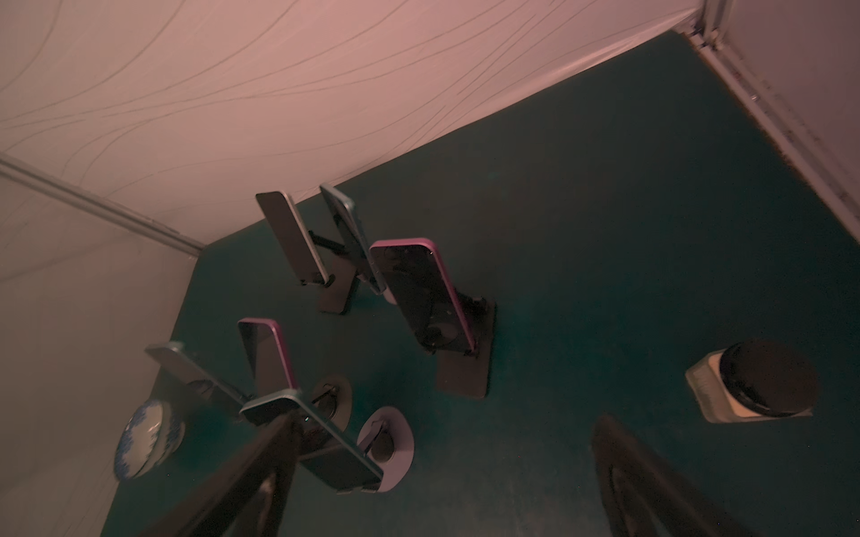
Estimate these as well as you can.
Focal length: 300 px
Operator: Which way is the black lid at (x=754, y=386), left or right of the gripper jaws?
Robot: right
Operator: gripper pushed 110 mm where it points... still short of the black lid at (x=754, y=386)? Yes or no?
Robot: no
